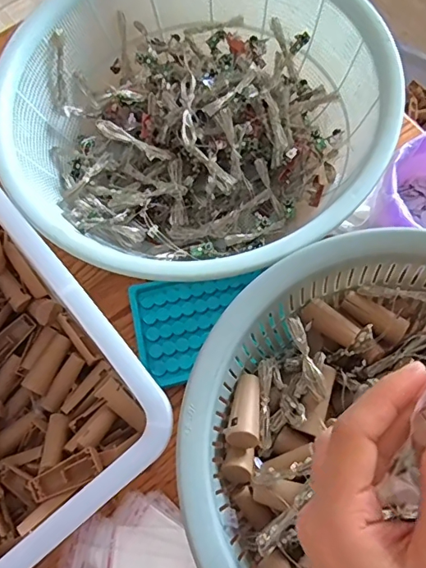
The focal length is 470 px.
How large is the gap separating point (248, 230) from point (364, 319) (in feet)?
0.456

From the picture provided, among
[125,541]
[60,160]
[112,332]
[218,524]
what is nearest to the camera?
[218,524]

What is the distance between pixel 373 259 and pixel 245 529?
205 millimetres

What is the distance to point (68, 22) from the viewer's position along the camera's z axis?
0.441 m

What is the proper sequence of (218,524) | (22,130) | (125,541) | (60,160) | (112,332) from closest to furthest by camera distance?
(218,524) < (112,332) < (125,541) < (22,130) < (60,160)

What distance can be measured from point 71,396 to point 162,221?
6.91 inches

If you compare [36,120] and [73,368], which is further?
[36,120]

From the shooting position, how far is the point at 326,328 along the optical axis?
13.69 inches

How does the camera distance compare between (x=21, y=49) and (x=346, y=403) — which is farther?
(x=21, y=49)

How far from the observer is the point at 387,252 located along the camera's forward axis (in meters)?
0.328

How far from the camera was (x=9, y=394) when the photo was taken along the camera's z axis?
0.401 m

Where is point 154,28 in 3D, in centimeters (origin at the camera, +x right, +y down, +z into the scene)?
(-5.9, -26.0, 49.1)

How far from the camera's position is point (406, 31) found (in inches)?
50.03

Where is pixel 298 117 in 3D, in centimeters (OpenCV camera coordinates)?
(8.4, -16.3, 46.5)

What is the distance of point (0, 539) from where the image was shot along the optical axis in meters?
0.335

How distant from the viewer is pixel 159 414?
0.982 feet

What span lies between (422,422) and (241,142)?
1.043 ft

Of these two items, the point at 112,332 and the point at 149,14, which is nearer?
the point at 112,332

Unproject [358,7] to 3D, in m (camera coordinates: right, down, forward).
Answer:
(0.123, -0.233, 0.400)

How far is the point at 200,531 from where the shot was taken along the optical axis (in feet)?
0.892

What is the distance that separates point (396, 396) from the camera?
0.174 m

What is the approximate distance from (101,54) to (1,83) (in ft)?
0.379

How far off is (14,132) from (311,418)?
0.328m
